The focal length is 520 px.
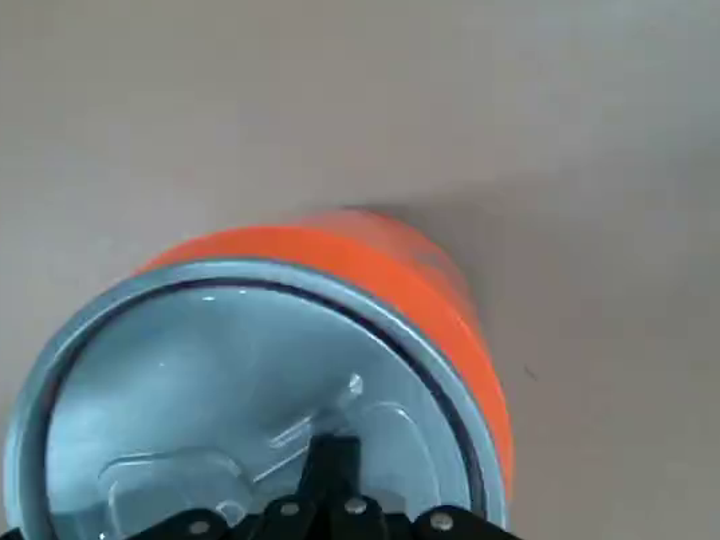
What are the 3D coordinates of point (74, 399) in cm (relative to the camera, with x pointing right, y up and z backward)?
(-8.5, -3.9, -15.4)

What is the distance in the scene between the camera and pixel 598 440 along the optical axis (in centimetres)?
34.0

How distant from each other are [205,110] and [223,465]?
0.857ft

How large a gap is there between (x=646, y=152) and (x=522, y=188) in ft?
0.247

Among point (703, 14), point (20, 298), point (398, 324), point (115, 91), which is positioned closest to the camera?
point (398, 324)

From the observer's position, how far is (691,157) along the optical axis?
30.5 centimetres

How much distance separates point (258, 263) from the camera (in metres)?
0.138

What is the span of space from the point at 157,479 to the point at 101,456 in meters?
0.019

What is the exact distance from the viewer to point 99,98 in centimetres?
35.6

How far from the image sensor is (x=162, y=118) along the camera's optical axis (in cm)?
35.2

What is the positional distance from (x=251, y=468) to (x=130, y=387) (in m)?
0.043

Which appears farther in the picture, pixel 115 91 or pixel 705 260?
pixel 115 91

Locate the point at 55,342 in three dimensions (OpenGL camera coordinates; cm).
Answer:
(-8.7, -2.1, -14.9)

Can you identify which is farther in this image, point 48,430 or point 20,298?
point 20,298

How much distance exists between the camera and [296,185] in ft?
1.130

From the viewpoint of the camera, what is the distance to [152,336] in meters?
0.149

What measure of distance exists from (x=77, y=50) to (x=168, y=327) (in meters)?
0.297

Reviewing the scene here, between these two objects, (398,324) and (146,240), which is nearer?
(398,324)

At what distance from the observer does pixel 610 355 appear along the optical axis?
330 millimetres

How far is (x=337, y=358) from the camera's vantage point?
147 millimetres

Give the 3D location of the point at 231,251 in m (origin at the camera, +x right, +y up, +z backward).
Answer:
(-0.035, 0.005, -0.143)

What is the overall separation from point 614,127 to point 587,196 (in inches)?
1.69

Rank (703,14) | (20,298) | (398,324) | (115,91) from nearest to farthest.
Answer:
(398,324), (703,14), (115,91), (20,298)
